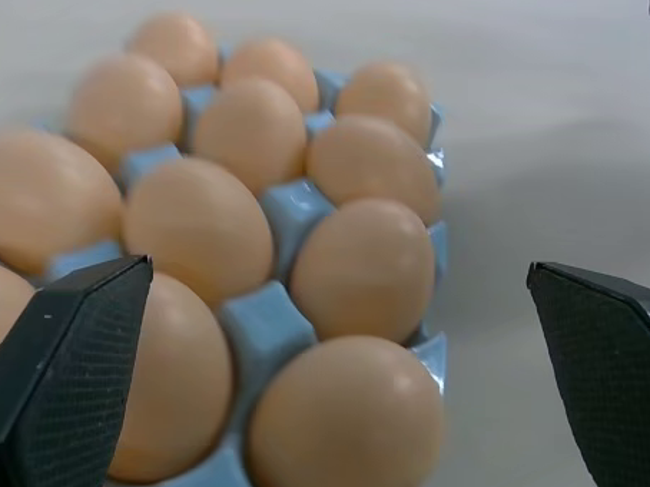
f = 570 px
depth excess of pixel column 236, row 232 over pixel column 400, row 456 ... 0.027 m.
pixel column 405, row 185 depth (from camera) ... 0.187 m.
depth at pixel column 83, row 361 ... 0.070 m.
